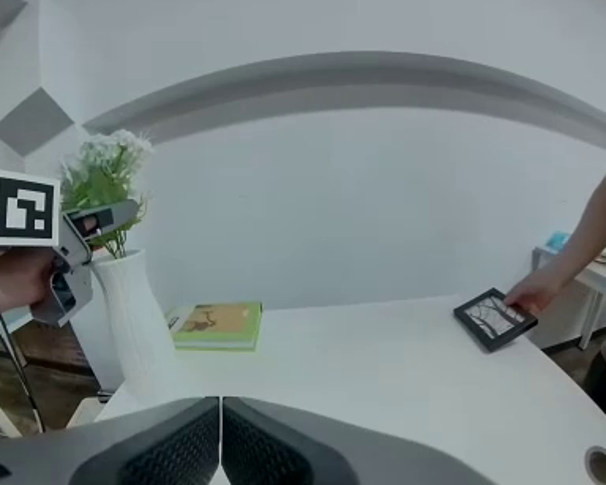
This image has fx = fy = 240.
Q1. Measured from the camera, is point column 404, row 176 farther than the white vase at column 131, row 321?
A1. Yes.

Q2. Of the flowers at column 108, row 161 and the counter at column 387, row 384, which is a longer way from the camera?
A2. The counter.

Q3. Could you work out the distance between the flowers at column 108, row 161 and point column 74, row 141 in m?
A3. 0.842 m.

